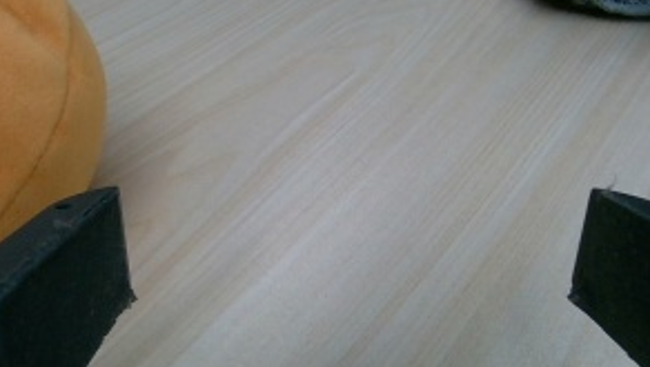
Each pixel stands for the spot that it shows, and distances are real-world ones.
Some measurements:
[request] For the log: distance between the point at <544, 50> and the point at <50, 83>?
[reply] 19.9 cm
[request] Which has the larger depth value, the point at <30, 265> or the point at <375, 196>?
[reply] The point at <375, 196>
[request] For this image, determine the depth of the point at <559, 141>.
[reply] 18.0 cm
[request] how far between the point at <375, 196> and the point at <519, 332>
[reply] 6.3 cm
